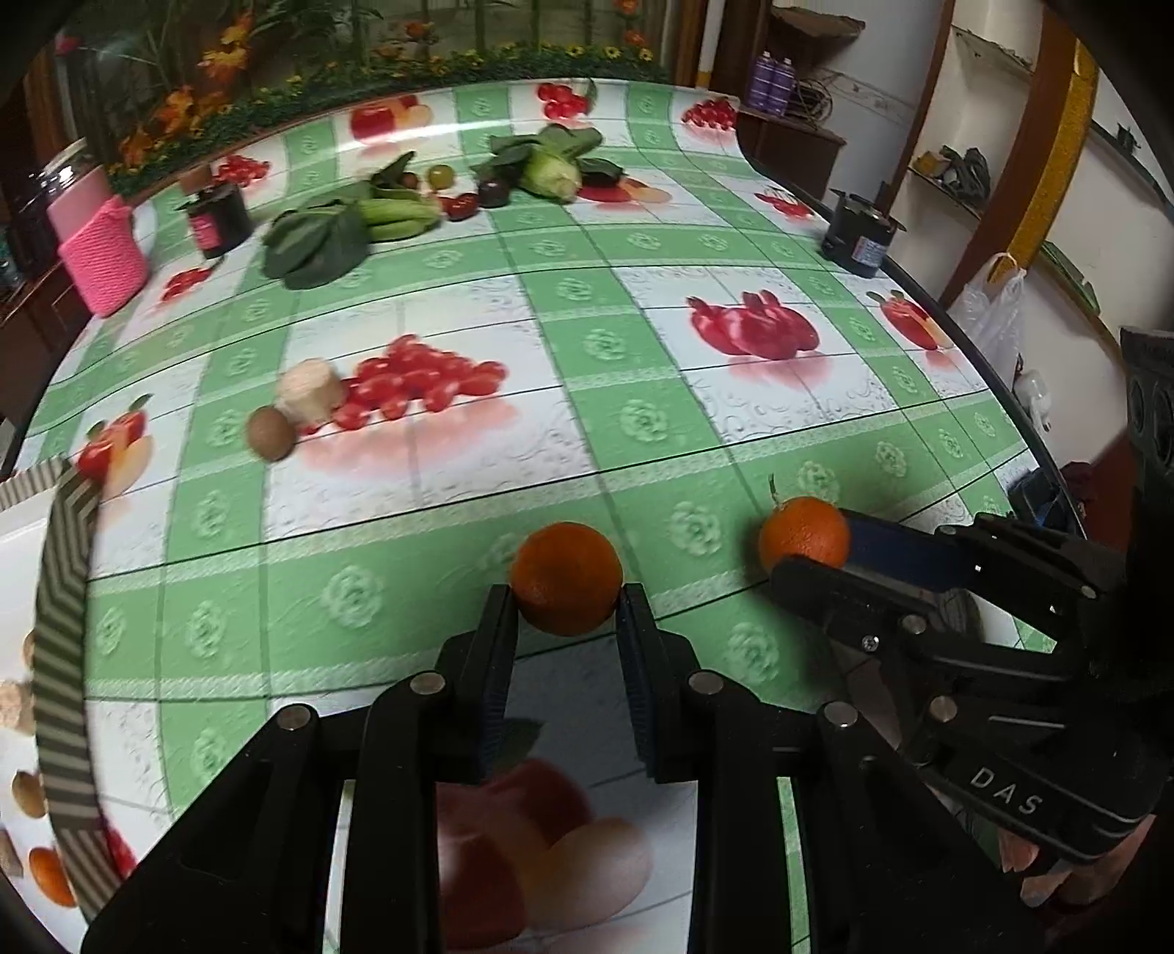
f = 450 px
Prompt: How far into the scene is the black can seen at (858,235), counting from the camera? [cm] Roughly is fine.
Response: 28 centimeters

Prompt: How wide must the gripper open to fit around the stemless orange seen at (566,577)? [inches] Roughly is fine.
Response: 1 inch

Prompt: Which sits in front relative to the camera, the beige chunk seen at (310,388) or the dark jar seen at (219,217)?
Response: the beige chunk

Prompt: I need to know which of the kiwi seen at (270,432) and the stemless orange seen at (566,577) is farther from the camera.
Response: the kiwi

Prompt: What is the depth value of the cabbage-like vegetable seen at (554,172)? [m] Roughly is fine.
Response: 0.29 meters

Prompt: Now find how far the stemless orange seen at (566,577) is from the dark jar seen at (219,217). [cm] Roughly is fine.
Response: 41 centimeters

